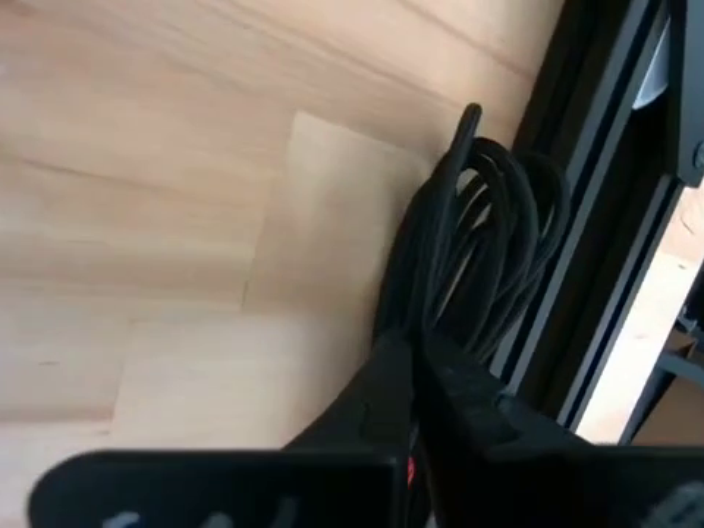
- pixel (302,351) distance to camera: 12.5 centimeters.
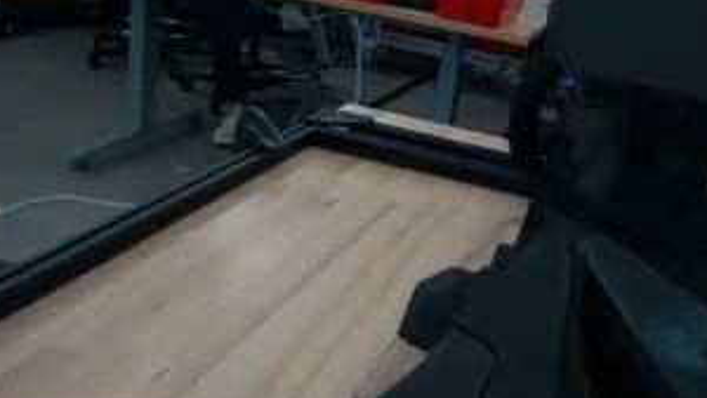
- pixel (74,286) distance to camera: 55.2 centimeters.
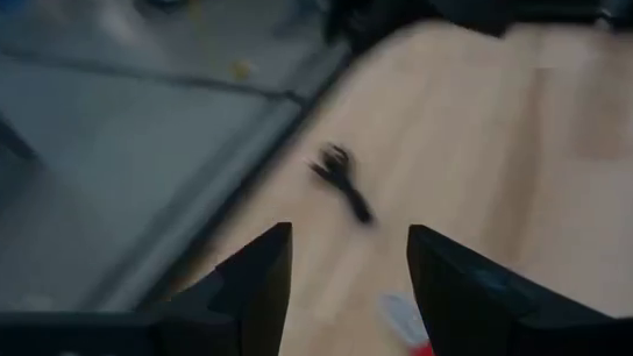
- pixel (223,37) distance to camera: 297.0 centimeters.
